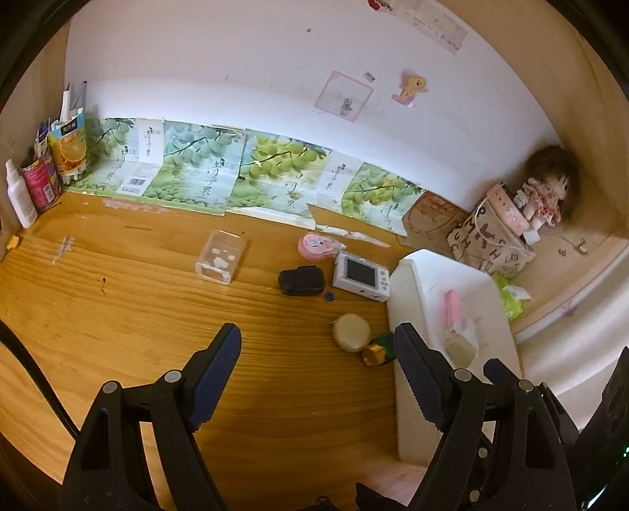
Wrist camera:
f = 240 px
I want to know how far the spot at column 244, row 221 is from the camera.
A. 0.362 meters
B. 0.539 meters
A
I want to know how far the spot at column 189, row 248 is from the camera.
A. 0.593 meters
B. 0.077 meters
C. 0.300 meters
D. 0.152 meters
C
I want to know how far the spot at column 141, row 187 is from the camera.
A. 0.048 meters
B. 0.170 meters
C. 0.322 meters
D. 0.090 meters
C
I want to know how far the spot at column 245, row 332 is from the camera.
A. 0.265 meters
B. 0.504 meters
A
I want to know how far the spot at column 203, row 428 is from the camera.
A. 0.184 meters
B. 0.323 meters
A
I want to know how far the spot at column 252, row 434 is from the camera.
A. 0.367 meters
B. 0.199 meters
B
